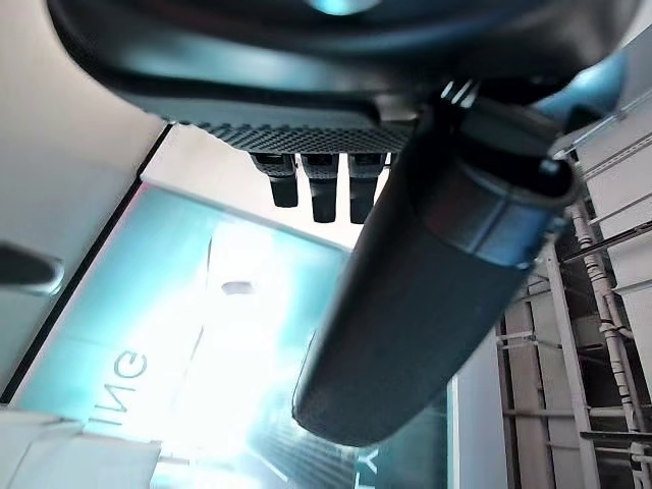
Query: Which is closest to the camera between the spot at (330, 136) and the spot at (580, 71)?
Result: spot at (580, 71)
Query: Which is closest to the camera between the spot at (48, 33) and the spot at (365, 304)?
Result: spot at (365, 304)
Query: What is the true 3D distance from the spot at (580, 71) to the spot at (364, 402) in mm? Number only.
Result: 74
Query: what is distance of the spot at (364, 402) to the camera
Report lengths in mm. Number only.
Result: 74
